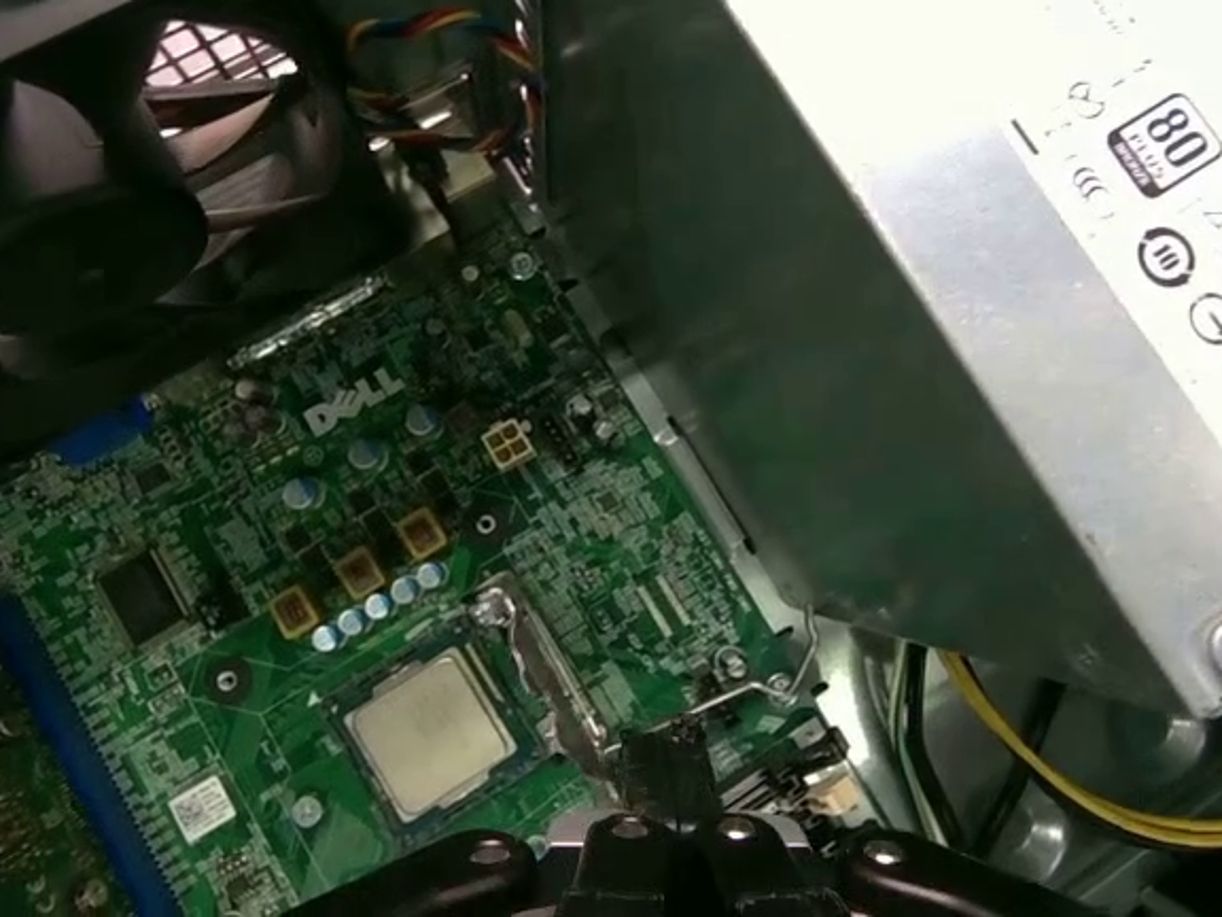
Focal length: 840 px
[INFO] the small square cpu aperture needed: 1.3 inches
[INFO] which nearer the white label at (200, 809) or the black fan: the black fan
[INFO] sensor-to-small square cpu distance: 8.1 inches
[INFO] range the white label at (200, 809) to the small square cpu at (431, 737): 2.3 inches
